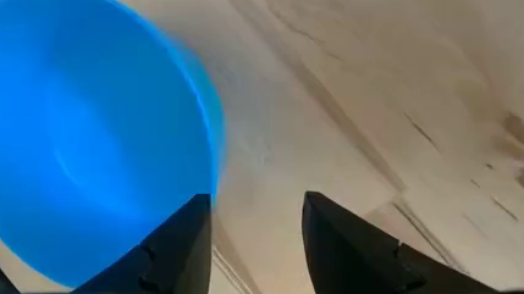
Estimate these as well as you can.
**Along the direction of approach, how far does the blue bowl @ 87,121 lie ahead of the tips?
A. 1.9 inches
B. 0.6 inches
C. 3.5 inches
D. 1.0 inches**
C.

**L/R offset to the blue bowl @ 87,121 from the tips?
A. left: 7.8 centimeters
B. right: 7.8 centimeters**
A.

